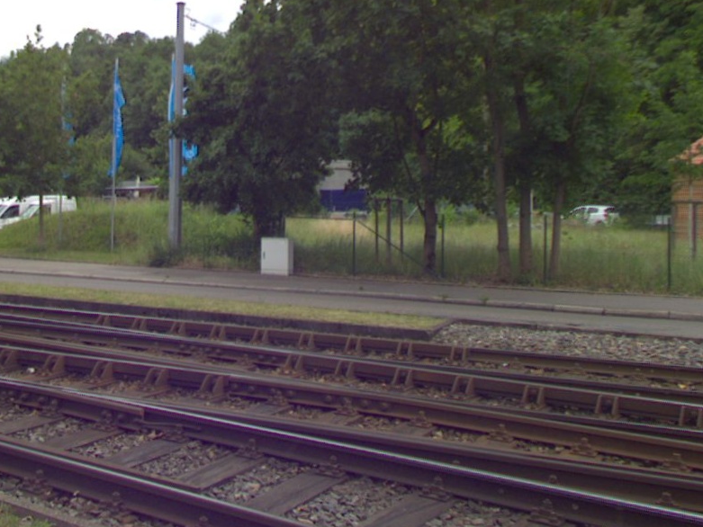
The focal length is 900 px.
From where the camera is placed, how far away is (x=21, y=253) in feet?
98.5

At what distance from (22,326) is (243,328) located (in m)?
2.84

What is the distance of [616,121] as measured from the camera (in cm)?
2214

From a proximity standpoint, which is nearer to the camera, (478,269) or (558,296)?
(558,296)

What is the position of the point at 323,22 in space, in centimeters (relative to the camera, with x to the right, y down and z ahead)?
(-61, -536, 2055)

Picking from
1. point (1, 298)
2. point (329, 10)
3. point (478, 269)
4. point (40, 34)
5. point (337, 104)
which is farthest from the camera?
point (40, 34)

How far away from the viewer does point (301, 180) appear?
25.5m

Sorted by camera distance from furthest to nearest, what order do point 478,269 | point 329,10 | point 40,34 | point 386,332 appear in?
1. point 40,34
2. point 478,269
3. point 329,10
4. point 386,332

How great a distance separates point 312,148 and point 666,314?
10.2 m

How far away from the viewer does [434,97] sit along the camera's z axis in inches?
961

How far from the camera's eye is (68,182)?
28624 millimetres

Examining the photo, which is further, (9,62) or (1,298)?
(9,62)

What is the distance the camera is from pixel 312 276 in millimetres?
24140

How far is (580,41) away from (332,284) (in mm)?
7682

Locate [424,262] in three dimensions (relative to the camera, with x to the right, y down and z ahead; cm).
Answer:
(185, -6, 2550)

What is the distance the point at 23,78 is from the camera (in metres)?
27.3

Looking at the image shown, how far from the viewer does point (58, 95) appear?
28.4 m

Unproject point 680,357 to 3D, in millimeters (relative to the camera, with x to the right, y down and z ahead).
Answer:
(3496, 958, 11124)

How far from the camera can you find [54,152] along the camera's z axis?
31575 mm

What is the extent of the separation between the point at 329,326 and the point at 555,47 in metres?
9.98

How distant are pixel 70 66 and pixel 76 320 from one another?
20.0 meters

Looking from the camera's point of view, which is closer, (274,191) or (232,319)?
(232,319)

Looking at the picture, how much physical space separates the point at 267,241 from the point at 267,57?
523 centimetres
